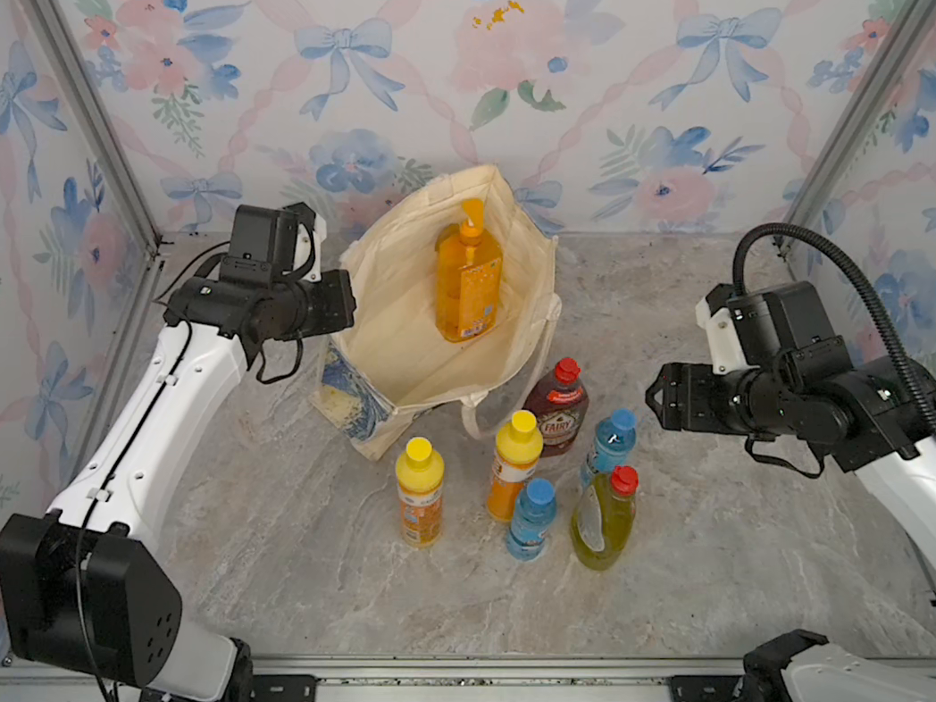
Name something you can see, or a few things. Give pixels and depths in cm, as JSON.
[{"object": "dark red soap bottle", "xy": [558, 403], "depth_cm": 85.5}, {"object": "green soap bottle red cap", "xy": [601, 522], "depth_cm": 78.4}]
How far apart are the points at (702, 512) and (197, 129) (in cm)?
96.5
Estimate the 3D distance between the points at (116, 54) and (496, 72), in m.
0.569
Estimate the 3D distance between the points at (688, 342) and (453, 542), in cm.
51.1
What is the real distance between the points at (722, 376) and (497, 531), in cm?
39.4
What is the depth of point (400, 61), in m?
1.007
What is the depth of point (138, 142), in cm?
111.2
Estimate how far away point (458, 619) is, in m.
0.824
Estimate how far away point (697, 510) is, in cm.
91.6
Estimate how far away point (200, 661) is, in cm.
60.0
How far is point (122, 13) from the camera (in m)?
0.940
